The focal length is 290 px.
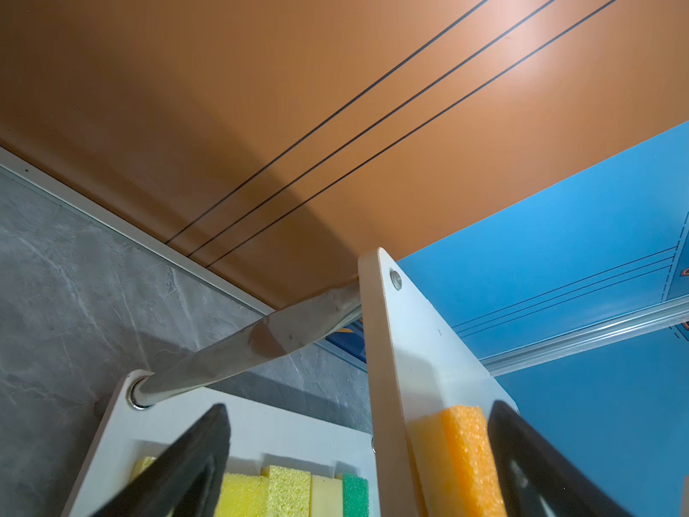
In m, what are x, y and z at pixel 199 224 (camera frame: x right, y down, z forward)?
(-0.222, -0.049, 0.461)

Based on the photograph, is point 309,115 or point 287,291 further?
point 287,291

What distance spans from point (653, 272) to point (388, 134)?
0.705 m

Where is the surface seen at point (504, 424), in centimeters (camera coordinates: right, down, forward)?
(4.7, 4.6, 8.4)

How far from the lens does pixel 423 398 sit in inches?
5.69

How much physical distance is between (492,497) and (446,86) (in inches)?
13.80

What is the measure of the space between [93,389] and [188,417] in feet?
0.333

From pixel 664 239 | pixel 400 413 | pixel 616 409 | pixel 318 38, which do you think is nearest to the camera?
pixel 400 413

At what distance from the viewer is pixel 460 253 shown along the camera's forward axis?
54.9 centimetres

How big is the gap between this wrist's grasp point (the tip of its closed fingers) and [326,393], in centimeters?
58.5

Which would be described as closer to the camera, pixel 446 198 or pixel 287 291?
pixel 446 198

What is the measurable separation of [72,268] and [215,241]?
17.5 centimetres

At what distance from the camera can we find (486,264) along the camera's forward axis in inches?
22.68

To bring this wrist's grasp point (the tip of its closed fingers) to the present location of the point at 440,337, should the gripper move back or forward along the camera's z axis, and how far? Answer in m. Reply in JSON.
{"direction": "forward", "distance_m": 0.129}

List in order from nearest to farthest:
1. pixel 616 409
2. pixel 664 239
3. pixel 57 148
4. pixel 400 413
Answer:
pixel 400 413
pixel 57 148
pixel 664 239
pixel 616 409

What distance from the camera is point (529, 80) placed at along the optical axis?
31.9 cm

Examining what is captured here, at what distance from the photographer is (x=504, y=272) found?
59.5 cm

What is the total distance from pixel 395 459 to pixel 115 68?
1.344ft

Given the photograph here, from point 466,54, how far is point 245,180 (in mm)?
305

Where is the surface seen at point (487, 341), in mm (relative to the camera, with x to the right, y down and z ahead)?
(412, 221, 815)

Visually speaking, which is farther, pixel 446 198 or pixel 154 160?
pixel 446 198

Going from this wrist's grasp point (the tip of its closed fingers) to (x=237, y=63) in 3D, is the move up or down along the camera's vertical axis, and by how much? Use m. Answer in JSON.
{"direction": "up", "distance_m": 0.239}

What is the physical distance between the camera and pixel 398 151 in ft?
1.242

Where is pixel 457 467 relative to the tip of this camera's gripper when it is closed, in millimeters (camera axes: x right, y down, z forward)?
(37, 21, 8)

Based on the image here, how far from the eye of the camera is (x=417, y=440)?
115mm

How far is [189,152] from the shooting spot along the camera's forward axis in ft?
1.234

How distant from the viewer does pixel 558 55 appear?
0.988 ft
